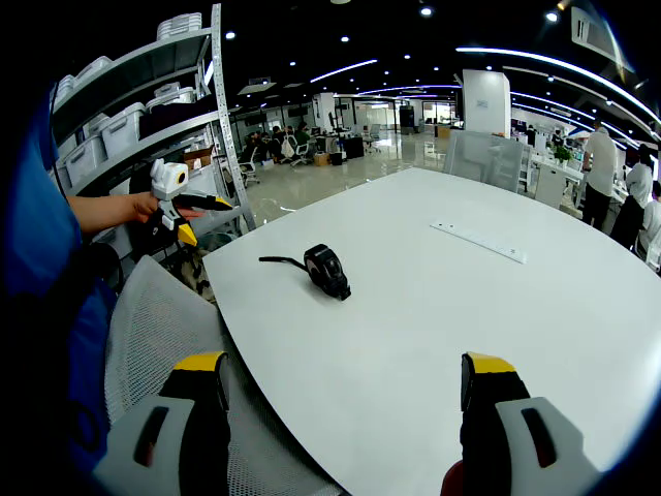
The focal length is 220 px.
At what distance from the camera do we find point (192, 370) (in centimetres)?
7.2

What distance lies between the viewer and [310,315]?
1.269ft

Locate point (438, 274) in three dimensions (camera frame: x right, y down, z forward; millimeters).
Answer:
(212, 44, 431)

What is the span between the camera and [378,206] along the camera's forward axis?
74.9 cm

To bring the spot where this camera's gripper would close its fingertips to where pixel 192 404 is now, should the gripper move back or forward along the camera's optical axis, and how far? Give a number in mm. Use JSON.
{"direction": "back", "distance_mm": 72}

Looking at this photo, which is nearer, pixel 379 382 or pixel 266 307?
pixel 379 382

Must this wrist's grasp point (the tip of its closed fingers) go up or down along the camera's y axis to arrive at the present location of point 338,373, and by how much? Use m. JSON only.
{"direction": "down", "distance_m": 0.113}

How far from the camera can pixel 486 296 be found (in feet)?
1.166

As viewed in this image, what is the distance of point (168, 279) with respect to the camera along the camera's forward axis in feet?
1.054

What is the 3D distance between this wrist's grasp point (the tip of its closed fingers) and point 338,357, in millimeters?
209

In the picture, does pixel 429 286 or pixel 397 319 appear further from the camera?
pixel 429 286

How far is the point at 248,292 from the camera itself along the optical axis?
1.496 ft

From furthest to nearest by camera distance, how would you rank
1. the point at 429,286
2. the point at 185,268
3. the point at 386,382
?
the point at 185,268
the point at 429,286
the point at 386,382

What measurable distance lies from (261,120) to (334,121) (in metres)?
2.122

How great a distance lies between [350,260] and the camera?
0.508 metres

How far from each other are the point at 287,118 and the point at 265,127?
71.3 centimetres

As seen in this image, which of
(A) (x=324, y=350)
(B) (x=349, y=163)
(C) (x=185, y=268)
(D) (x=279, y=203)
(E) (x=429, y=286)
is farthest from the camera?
(B) (x=349, y=163)

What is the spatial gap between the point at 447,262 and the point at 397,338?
23.4cm

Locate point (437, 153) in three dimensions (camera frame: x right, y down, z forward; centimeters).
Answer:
(245.3, -248.1, 463.9)

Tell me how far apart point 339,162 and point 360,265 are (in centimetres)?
472.6

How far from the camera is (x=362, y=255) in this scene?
1.700 feet

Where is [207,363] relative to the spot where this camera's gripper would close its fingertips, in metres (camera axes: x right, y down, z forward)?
(-0.066, -0.010, -0.045)

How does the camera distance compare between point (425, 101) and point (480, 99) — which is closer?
point (480, 99)

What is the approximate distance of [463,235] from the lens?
0.538 metres

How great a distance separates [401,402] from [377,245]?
380 millimetres

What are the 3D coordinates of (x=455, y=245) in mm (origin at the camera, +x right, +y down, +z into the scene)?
(300, -21, 503)

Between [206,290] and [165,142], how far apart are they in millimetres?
885
